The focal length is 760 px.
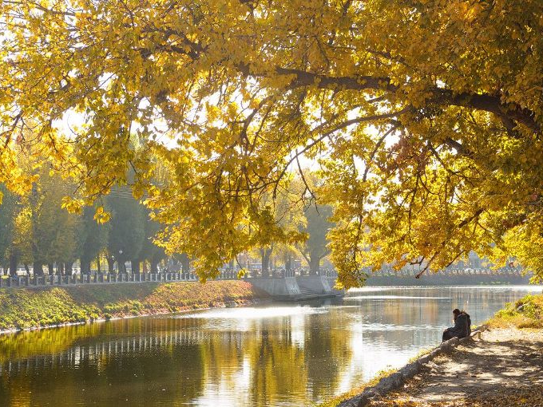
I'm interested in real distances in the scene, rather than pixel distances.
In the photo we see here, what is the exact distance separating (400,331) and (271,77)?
3076 centimetres

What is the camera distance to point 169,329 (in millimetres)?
43039

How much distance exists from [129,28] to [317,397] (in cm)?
1377

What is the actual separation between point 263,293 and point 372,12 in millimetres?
63414

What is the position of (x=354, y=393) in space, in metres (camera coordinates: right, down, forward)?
(2.13, 4.87, 19.41)

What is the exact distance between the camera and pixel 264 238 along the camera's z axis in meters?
11.7

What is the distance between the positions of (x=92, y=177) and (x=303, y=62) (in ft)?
12.4

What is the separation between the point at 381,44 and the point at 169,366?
64.2ft

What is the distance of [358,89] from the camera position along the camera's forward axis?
1216 cm

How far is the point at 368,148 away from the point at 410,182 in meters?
1.14

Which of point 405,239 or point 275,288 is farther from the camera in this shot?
point 275,288

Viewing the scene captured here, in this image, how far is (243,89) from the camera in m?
11.6

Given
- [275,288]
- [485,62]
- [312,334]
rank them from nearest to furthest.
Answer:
1. [485,62]
2. [312,334]
3. [275,288]

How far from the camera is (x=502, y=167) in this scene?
36.2 ft

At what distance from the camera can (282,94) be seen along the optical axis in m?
11.7

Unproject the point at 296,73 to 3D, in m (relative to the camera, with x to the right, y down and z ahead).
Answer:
(0.38, -1.98, 11.58)

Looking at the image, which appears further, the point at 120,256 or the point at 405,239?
the point at 120,256

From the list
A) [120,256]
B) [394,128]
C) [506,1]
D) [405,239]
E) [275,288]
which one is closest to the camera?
[506,1]

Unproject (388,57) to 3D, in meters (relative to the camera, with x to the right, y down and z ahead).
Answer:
(1.85, -2.31, 12.02)

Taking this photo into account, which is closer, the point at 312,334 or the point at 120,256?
the point at 312,334

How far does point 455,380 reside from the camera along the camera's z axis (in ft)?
54.6

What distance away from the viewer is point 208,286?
66.6 m

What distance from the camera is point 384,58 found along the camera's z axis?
1324cm
